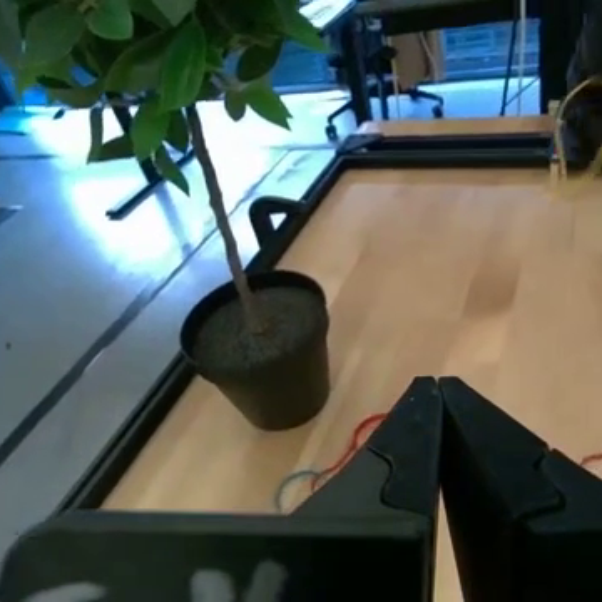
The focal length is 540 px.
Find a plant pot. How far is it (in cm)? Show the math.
Pixel: (268, 368)
Edge pixels: (183, 351), (326, 351)
Size in the image = 326 - 183 = 143 px
True size ≈ 11.3 cm
Distance from the camera = focal length × true size / size in the image = 540 × 11.3 / 143 = 42.7 cm
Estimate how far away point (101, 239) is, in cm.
263.5
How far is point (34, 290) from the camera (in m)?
2.387
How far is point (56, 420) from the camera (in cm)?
174.7
